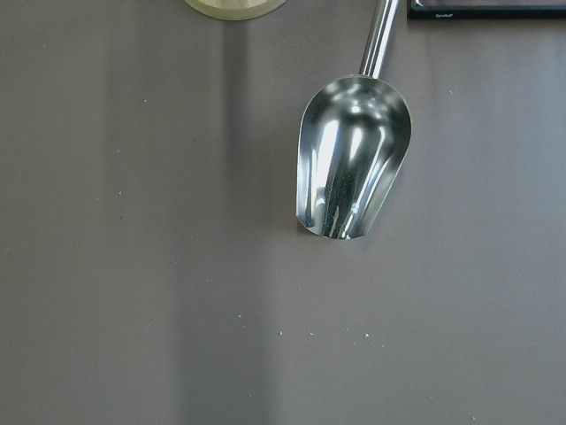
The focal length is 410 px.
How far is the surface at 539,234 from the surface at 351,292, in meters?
Estimated: 0.185 m.
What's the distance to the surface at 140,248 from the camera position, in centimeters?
Depth: 40.5 cm.
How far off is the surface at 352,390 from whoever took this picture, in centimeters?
It's about 38.6 cm away.
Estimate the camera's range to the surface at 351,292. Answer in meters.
0.392 m or so.
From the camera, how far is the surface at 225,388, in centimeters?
It's roughly 39.2 cm from the lens.
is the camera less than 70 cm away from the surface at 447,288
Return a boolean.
true
